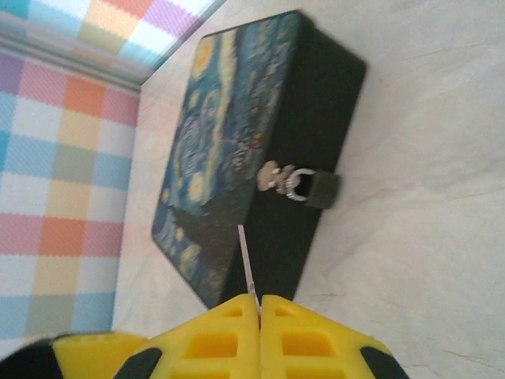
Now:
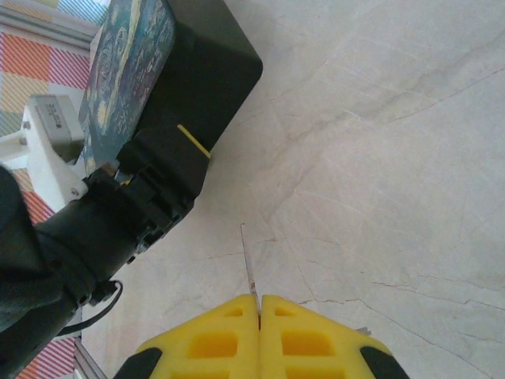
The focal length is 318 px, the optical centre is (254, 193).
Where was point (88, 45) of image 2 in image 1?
[138, 87]
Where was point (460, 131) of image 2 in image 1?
out of view
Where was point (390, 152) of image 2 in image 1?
[459, 226]
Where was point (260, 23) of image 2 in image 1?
hidden
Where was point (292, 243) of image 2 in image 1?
[353, 301]
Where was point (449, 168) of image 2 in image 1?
out of view
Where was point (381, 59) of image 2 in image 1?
[450, 139]
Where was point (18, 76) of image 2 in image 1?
[76, 112]
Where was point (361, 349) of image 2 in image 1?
on the gripper
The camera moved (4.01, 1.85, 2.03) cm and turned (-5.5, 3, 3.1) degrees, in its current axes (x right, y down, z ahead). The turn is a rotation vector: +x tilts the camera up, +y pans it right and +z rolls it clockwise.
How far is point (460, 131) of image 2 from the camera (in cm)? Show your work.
In image 1: out of view, so can't triangulate
Depth by eye ≈ 16.0 cm
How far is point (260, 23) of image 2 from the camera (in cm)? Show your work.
In image 1: hidden, so can't triangulate
Depth by eye ≈ 28.0 cm
